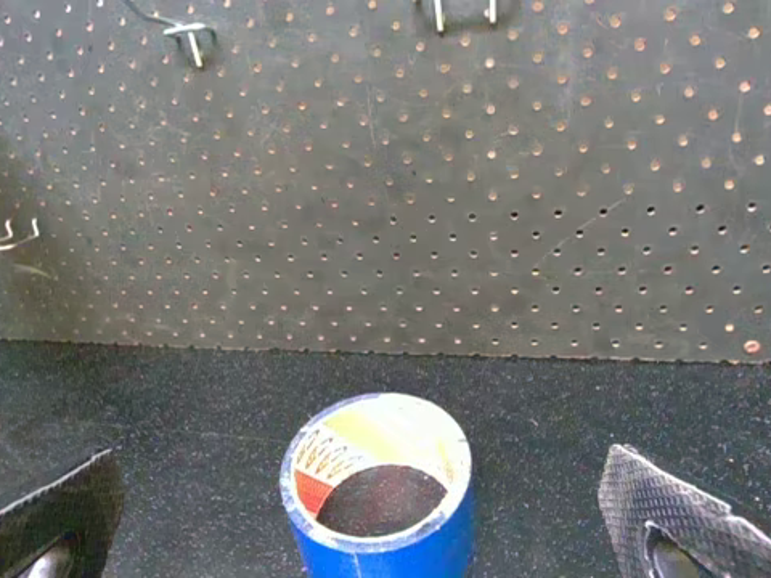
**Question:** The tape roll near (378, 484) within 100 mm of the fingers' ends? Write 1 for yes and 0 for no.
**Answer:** 0

